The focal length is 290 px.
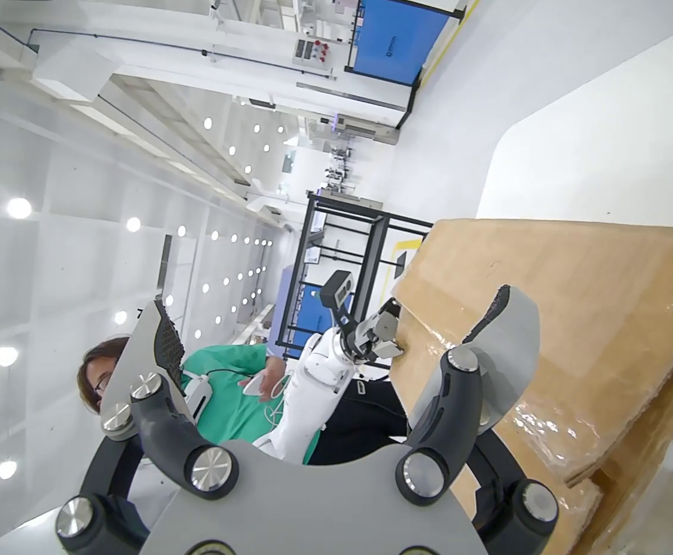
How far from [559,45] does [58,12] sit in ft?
15.199

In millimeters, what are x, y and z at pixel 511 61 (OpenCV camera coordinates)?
(1130, -1403, 1777)

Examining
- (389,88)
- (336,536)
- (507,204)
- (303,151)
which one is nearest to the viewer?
(336,536)

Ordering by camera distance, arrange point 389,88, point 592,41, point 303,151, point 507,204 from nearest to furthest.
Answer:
point 507,204, point 592,41, point 389,88, point 303,151

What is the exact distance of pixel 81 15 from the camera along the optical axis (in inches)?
106.82

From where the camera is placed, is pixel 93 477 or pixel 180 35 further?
pixel 180 35

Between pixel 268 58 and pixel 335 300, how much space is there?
417.1 centimetres

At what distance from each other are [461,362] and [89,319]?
5276 millimetres

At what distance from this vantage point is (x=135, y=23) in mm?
2922

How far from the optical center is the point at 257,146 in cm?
566.0

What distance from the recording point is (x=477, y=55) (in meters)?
2.319

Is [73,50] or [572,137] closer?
[572,137]

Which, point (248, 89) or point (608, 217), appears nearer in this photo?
point (608, 217)

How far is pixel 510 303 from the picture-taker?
95 millimetres

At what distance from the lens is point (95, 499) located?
0.061 metres

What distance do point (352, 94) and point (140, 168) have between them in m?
3.417

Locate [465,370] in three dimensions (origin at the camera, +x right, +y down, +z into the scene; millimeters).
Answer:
(35, 26, 79)

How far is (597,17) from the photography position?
1102 millimetres

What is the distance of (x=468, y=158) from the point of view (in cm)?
217.3

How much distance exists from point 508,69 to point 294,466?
2498mm

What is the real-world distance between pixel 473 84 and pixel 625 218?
2.664 meters

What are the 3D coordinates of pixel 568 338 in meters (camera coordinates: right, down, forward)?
(0.125, 0.034, 0.154)

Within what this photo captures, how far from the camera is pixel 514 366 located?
0.277ft
